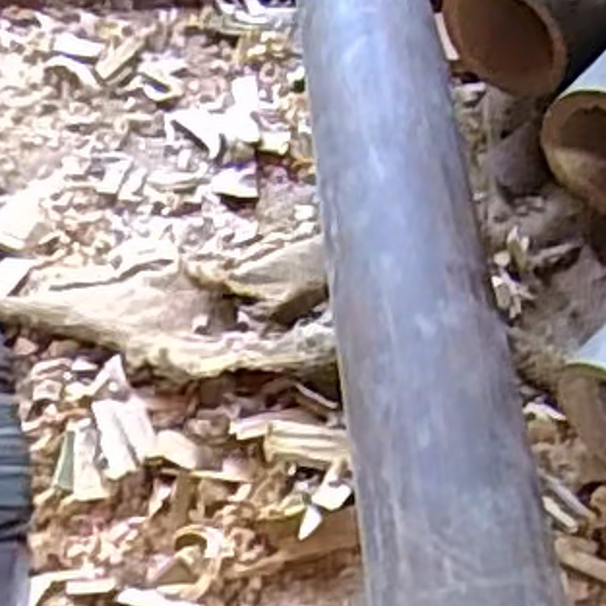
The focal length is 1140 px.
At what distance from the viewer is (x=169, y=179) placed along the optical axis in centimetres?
62.1

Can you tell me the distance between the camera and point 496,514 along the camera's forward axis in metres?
0.377

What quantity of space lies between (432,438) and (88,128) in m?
0.339

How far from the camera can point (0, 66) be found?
2.205 ft

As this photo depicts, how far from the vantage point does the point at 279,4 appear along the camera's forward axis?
68.4 cm

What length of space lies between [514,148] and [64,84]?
25.9 cm

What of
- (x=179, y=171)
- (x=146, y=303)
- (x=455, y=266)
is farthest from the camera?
(x=179, y=171)

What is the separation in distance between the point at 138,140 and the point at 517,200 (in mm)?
213

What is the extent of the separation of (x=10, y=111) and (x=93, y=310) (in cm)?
16.4

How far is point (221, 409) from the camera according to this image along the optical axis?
525 millimetres

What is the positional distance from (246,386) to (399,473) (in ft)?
0.510

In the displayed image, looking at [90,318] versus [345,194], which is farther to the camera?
[90,318]

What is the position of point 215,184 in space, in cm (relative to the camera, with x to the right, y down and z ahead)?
(-4.6, -6.4, 61.5)

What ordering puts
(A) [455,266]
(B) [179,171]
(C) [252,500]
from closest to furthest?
(A) [455,266]
(C) [252,500]
(B) [179,171]

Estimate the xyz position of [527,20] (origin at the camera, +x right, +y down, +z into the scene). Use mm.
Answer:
(119, -151, 588)

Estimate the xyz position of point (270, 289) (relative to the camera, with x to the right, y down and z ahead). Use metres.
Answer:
(-0.016, -0.007, 0.563)

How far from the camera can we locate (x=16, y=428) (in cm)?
52.3

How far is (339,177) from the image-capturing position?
1.535 ft

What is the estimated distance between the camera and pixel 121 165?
24.85 inches

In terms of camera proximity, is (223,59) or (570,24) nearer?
(570,24)

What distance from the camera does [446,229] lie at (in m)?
0.444

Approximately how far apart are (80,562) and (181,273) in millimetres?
143
